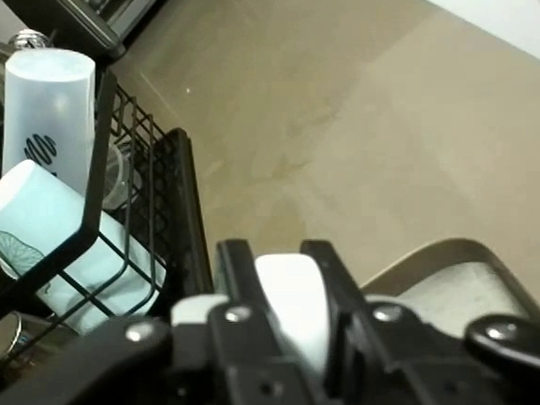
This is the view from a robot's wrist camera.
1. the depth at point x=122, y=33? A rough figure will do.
about 1309mm
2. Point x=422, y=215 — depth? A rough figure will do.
about 420mm
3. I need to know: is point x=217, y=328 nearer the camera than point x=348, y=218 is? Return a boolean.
true
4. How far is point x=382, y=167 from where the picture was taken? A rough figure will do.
about 483mm
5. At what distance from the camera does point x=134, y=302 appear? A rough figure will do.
about 476mm
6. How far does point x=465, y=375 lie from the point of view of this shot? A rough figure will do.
about 107mm
